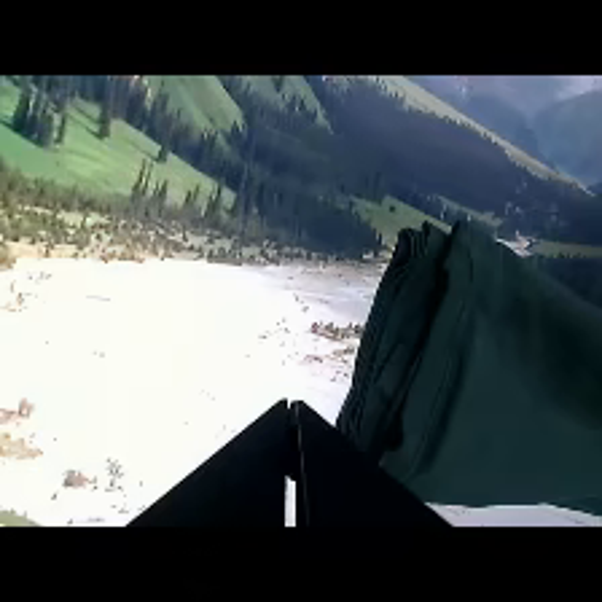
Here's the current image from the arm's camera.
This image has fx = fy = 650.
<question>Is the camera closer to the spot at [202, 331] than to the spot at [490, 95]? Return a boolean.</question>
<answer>true</answer>
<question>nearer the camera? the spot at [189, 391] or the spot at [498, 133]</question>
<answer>the spot at [189, 391]</answer>
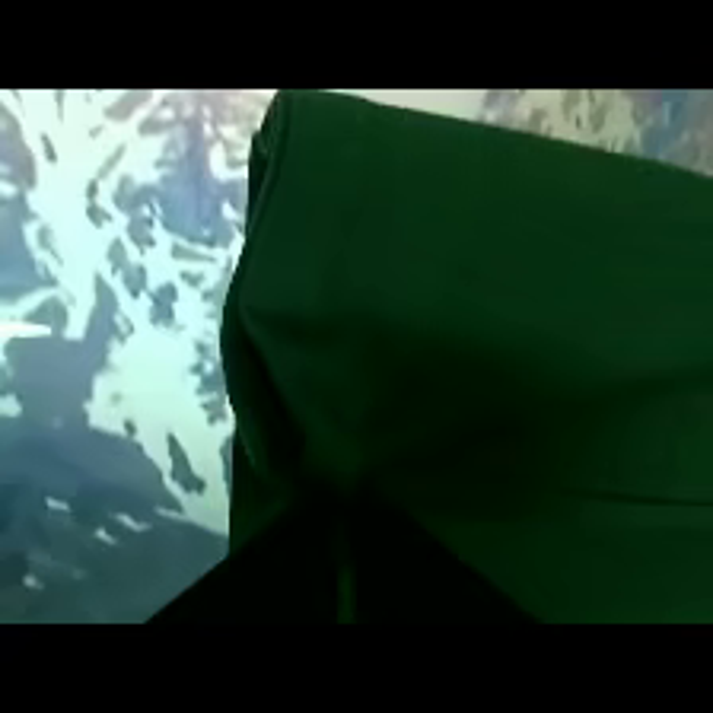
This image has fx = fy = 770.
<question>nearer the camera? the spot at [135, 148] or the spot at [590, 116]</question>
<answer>the spot at [135, 148]</answer>
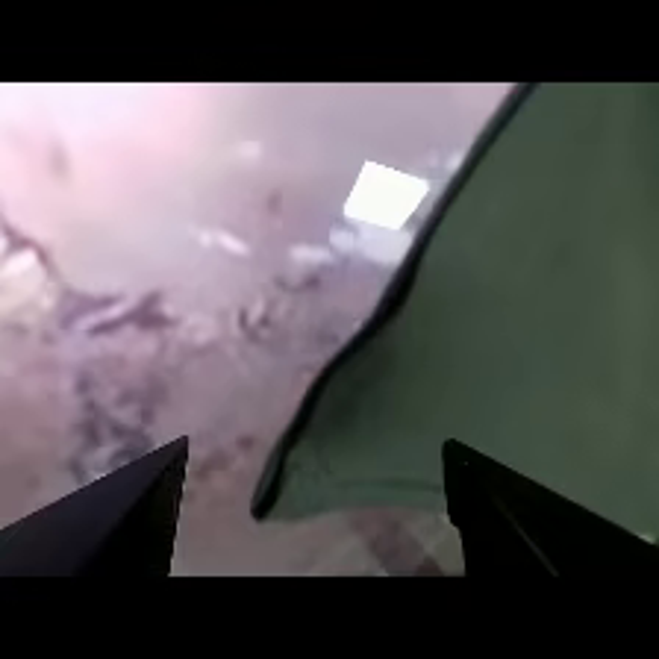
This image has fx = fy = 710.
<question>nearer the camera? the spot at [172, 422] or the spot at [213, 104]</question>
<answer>the spot at [213, 104]</answer>
